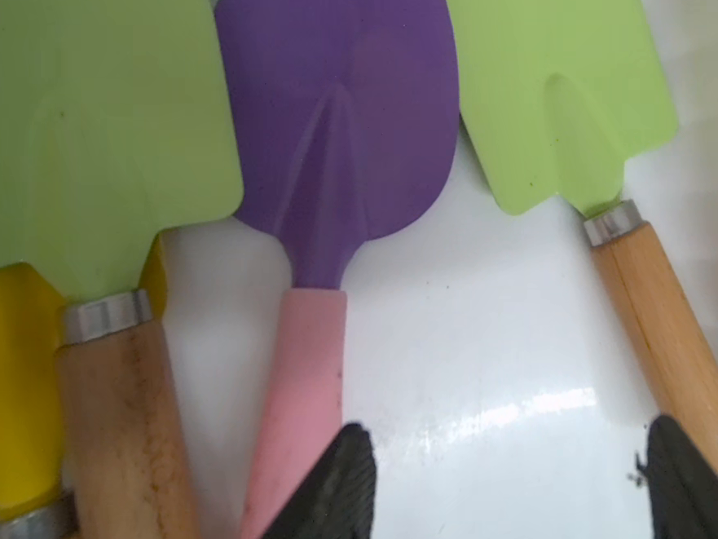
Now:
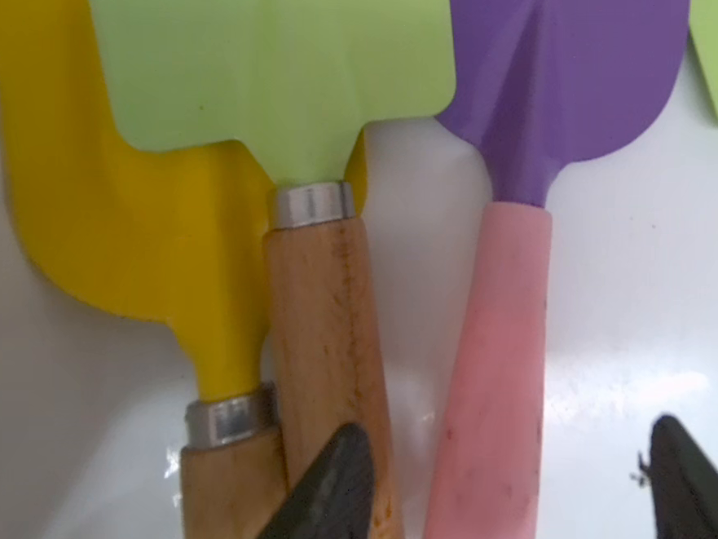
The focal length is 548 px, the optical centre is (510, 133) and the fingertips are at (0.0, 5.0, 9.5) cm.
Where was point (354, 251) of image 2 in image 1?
[147, 355]
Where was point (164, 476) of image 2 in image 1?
out of view
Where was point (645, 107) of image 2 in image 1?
[427, 187]
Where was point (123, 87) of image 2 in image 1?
out of view
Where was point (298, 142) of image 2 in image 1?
[87, 259]
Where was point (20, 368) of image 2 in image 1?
out of view
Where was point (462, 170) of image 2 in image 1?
[264, 259]
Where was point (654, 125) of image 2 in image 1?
[437, 201]
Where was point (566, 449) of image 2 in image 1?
[384, 496]
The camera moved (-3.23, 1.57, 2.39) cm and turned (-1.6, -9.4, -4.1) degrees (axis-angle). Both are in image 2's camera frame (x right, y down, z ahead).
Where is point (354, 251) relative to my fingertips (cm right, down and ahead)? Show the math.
Match in image 1: (147, 355)
Lens distortion: small
With the camera's turn undone = (147, 355) rotated by (1.6, 9.4, 4.1) degrees = (255, 298)
Parallax in x = 255 − 354 = -99 px
Pixels from centre = 255 − 510 = -255 px
Depth = (focal length × move right − pixels from centre × move ahead) / parallax = (548 × (-3.23) − (-255) × 2.39) / (-99) = (-1770.04 − (-609.45)) / (-99) = -1160.59 / (-99) = 11.7 cm
Right of the camera = (x − centre x) × depth / focal length = (354 − 510) × 11.7 / 548 = -3.3 cm
Down from the camera = (y − centre y) × depth / focal length = (251 − 133) × 11.7 / 548 = 2.5 cm
From the fingertips = (right, down, depth) − fingertips = (-3.3, 2.5, 11.7) − (0.0, 5.0, 9.5) = (-3.3, -2.5, 2.2) cm
Is that point where the fingertips would close? no
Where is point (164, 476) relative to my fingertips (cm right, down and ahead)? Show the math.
Match in image 1: out of view, so can't triangulate
Estimated depth ≈ 12.8 cm
Right of the camera ≈ -8.1 cm
Down from the camera ≈ 7.5 cm
From the fingertips = (right, down, depth) − fingertips = (-8.1, 7.5, 12.8) − (0.0, 5.0, 9.5) = (-8.1, 2.5, 3.3) cm
Is that point where the fingertips would close? no
